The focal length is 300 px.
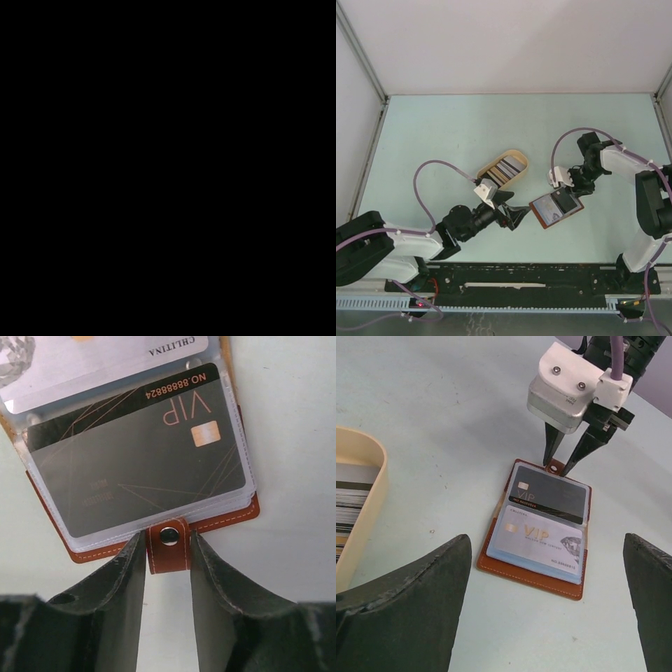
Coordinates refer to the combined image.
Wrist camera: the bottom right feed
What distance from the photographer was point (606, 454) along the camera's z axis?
1.433 feet

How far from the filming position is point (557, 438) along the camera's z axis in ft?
1.046

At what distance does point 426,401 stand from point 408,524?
0.644ft

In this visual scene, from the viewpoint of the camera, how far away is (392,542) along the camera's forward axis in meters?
0.280

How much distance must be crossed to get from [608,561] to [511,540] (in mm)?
112

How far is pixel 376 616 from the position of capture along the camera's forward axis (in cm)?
7.3

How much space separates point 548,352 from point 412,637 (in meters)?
0.189

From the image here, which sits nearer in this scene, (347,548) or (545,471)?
(347,548)

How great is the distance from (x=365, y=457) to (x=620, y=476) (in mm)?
315

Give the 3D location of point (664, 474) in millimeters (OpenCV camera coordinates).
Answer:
(252, -47, 440)

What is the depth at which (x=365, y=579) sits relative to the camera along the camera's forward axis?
0.841ft

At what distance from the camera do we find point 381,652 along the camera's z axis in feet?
0.247

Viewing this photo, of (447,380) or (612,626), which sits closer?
(612,626)

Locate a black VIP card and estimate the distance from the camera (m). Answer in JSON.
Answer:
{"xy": [550, 495], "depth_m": 0.336}

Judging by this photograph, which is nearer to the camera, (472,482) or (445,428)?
(472,482)

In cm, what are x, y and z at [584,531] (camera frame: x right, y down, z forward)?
(8.9, 3.0, 32.2)

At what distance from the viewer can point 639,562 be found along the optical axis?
116 millimetres

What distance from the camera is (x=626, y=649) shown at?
25.8cm

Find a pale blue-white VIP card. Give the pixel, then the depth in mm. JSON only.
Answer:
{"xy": [539, 539], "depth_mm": 301}

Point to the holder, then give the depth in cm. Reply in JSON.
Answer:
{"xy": [532, 575], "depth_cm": 28.1}
